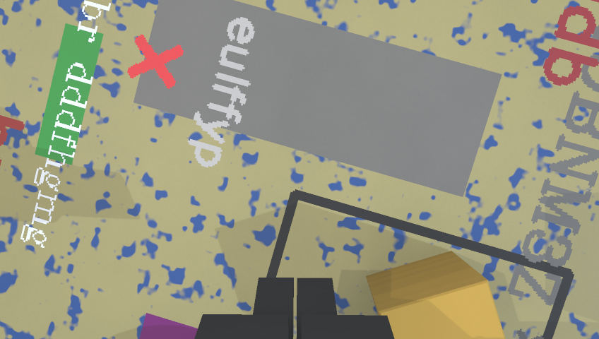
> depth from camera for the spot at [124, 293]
About 16.3cm from the camera.
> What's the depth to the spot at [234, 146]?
It's about 15.7cm away.
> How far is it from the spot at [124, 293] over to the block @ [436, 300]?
It's about 12.1cm.
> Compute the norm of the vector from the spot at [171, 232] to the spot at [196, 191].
Roughly 2.0cm.
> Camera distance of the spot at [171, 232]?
Roughly 16.0cm.
